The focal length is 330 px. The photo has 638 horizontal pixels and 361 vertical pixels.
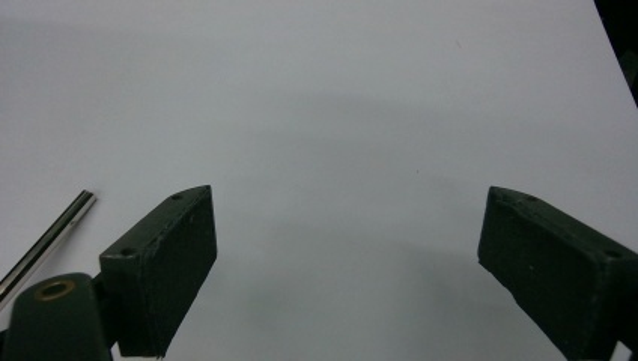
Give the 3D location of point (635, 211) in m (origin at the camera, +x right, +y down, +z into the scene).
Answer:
(0.123, 0.012, 0.126)

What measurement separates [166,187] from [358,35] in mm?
129

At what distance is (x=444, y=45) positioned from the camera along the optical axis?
17.7cm

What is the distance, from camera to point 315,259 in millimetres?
117

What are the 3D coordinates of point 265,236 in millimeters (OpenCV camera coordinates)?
(-19, 21, 121)

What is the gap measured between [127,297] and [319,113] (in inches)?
4.43

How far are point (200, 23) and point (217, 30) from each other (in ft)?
0.041

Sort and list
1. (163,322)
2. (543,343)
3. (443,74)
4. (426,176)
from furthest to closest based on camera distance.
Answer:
(443,74), (426,176), (543,343), (163,322)

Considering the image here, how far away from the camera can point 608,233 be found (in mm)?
121

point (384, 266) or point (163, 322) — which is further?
point (384, 266)

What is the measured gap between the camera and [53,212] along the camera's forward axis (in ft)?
0.416

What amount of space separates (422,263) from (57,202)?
0.143 m

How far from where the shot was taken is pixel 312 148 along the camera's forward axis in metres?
0.142

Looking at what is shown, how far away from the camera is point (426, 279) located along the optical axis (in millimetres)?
113

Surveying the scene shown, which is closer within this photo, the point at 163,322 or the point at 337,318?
the point at 163,322

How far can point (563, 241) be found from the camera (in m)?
0.067

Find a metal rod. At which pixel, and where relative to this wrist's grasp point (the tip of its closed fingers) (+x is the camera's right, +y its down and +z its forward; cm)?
[45, 241], offset (-10.7, 1.3, 0.5)

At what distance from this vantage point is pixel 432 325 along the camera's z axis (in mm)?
105
